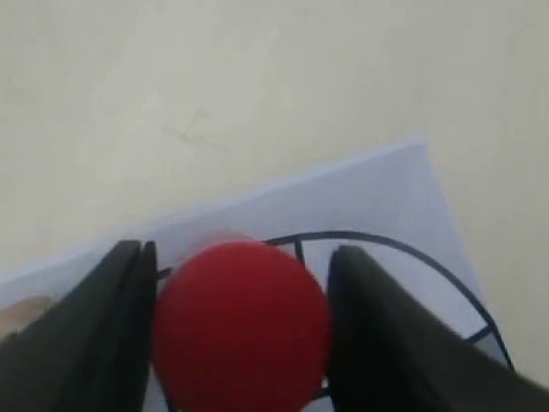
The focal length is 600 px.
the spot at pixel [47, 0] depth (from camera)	19.0 cm
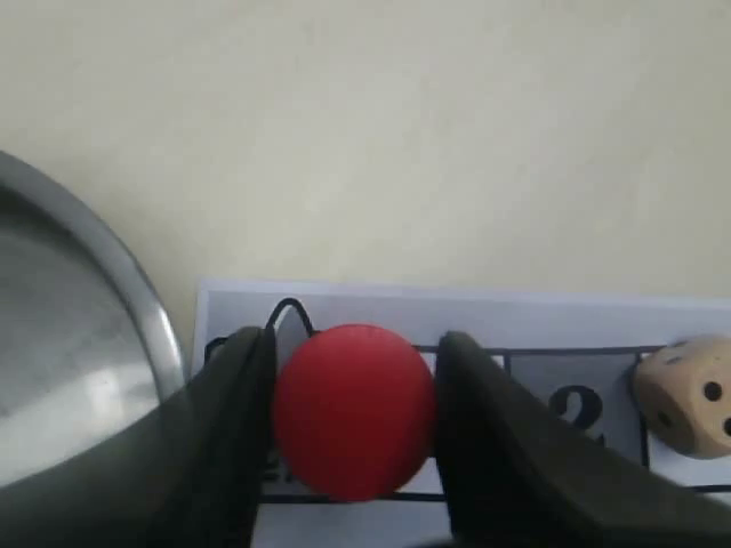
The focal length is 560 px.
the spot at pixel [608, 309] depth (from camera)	19.4 cm
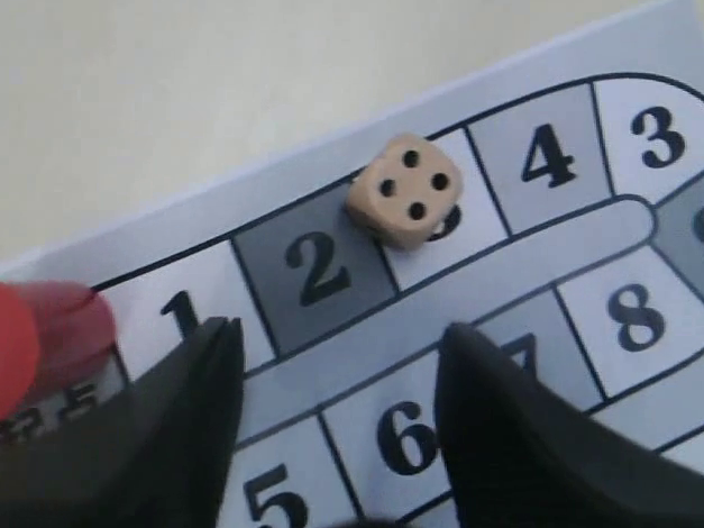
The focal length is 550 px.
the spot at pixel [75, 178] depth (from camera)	18.5 cm
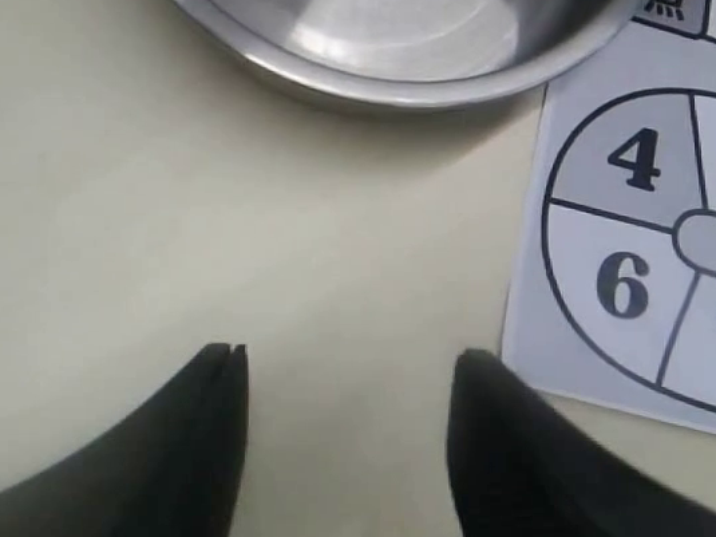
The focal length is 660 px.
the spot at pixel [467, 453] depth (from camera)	10.9 cm
